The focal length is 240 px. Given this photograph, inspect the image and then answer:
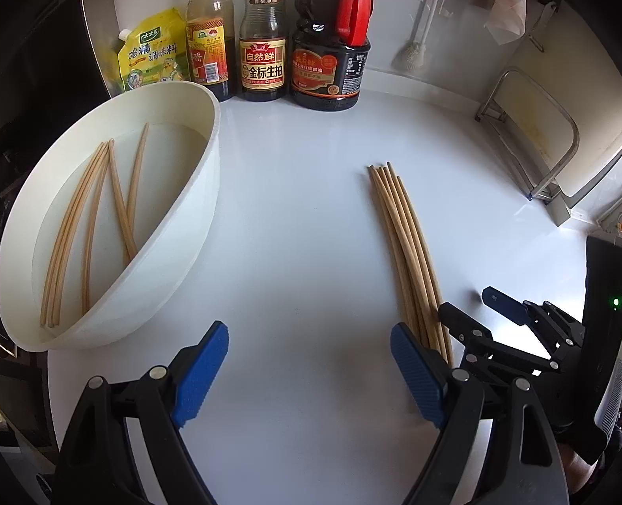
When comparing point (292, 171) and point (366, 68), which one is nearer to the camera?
point (292, 171)

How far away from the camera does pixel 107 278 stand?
14.2 cm

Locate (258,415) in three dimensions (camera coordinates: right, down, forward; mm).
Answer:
(-36, 113, 137)

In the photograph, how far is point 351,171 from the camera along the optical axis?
0.24m

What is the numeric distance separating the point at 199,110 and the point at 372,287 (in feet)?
0.76

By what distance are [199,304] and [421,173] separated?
0.879ft

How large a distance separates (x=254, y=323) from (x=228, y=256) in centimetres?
5.8

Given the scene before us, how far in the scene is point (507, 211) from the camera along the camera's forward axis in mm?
252

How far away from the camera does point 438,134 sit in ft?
0.99

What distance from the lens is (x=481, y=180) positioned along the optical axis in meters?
0.27

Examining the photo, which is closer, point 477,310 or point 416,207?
point 477,310

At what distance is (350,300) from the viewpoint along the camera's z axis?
181 millimetres

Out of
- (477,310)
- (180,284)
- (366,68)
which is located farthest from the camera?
(366,68)

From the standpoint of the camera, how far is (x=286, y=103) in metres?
0.30

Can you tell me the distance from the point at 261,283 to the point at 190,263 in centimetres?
5.7

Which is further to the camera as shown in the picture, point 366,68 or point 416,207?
point 366,68

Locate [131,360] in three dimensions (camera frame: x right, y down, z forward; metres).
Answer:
(-0.145, 0.085, 0.140)

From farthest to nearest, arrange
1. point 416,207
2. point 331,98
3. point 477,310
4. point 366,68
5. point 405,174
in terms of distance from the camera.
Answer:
point 366,68 → point 331,98 → point 405,174 → point 416,207 → point 477,310

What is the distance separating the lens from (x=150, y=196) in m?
0.18

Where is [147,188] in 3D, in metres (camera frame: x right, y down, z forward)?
(-0.153, -0.061, 0.183)

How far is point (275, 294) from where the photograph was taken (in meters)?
0.18

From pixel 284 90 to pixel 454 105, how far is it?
333 millimetres

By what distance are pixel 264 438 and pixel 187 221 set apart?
153 millimetres
